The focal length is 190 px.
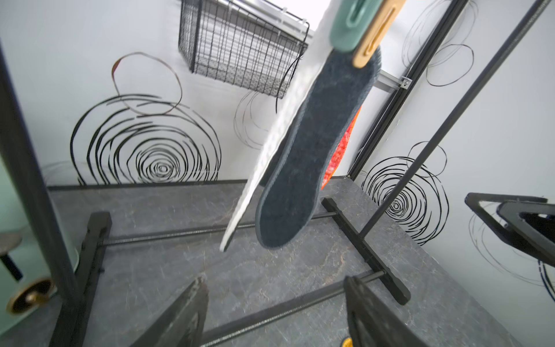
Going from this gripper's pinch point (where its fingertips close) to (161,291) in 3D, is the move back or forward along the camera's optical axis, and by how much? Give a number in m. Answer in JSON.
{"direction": "forward", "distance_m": 0.219}

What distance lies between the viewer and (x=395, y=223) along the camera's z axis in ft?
2.277

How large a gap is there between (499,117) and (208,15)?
0.765 metres

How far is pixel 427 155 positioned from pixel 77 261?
2.086 feet

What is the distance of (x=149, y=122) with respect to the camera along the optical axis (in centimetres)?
43.9

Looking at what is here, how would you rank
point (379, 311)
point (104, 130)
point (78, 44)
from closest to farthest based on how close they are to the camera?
point (379, 311) < point (78, 44) < point (104, 130)

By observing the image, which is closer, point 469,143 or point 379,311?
point 379,311

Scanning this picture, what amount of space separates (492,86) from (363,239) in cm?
53.7

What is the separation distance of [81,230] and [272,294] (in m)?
0.362

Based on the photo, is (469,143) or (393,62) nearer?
(469,143)

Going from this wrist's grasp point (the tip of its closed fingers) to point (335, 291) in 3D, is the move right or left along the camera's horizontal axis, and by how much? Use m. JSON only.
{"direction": "right", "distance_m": 0.129}

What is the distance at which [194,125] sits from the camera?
1.612 feet

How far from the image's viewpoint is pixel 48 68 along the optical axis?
32.4cm

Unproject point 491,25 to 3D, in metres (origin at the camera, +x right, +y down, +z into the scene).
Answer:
(0.597, -0.389, 0.535)

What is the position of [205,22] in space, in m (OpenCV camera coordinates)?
(-0.130, -0.266, 0.360)

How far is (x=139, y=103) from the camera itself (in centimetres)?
41.2

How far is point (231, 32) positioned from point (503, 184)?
2.541 ft

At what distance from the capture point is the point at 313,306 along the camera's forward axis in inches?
14.78

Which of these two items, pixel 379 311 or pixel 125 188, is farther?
pixel 125 188

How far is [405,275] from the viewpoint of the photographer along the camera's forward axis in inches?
20.26

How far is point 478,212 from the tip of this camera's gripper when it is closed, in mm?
328

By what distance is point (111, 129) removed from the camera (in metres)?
0.412

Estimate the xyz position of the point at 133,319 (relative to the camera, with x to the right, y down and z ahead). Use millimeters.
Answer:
(-204, 194, 277)

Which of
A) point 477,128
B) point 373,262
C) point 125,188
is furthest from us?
point 477,128

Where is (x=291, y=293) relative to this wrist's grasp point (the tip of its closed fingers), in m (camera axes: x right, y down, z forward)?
(0.032, 0.167, 0.286)

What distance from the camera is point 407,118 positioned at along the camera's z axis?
722mm

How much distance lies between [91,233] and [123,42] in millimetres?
317
